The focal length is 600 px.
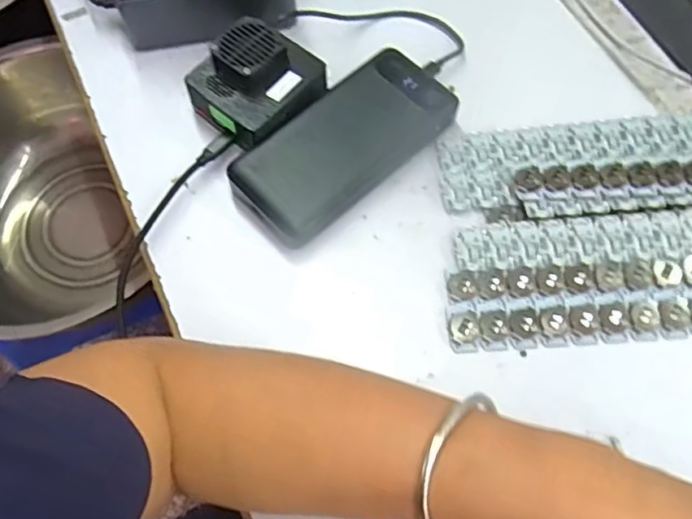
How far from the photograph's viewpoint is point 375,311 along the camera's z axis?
381 millimetres

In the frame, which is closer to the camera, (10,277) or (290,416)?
(290,416)

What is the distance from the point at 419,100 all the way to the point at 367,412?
248mm

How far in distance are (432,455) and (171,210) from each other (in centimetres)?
25.5

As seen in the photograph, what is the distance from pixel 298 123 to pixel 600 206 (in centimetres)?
20.7

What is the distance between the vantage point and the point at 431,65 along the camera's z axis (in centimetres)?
44.0

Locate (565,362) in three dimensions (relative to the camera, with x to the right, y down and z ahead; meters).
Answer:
(0.131, 0.061, 0.363)

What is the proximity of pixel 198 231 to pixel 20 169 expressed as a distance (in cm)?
48.7

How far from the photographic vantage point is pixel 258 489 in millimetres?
244

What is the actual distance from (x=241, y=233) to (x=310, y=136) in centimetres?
8.1

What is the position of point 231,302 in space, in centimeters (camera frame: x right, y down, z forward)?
(-7.4, 2.8, 38.3)

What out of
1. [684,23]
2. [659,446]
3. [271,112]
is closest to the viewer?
[659,446]

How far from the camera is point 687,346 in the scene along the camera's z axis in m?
0.368

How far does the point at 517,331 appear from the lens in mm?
368

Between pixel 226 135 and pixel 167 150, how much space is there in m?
0.047

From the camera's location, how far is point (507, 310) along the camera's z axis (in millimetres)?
372

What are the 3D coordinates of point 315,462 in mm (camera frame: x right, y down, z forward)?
(-12, 81, 238)

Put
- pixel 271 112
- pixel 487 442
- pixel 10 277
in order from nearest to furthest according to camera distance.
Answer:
pixel 487 442 → pixel 271 112 → pixel 10 277

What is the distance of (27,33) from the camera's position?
2.441 ft

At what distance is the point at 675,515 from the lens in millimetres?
212

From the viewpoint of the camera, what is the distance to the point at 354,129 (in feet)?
1.359

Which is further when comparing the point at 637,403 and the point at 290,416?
the point at 637,403
